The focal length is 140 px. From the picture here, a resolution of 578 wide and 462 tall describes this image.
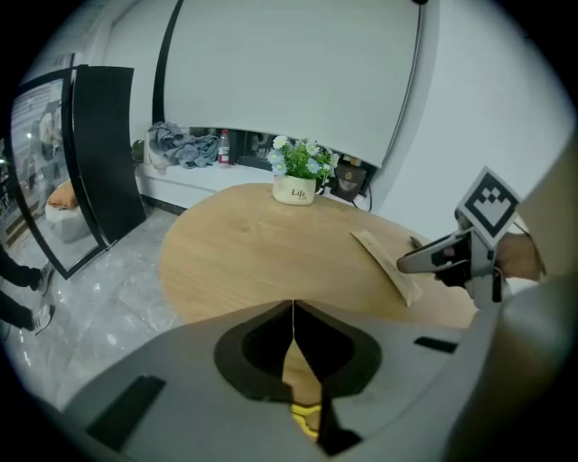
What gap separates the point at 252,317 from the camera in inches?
3.00

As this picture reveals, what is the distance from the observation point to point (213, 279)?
15.9 centimetres

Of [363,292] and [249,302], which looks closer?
[249,302]

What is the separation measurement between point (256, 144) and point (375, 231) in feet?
3.503

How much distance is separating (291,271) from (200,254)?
0.464 ft

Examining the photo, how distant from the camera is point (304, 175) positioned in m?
0.336

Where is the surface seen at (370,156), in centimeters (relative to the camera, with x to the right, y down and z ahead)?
(40.8, -38.4, 59.4)

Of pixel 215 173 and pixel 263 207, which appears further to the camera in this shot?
pixel 215 173

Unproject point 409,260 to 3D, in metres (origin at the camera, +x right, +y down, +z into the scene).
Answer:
(0.174, 0.044, 0.162)

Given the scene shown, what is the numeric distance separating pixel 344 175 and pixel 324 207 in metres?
0.434

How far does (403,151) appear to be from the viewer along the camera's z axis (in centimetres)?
46.9

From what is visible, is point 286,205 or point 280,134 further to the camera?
point 280,134

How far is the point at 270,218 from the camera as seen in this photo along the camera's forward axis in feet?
0.986

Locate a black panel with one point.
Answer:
(100,153)

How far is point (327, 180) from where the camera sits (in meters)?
0.647

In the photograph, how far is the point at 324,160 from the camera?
1.027ft

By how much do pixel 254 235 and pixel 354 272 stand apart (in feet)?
0.630

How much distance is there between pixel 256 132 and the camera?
0.681m
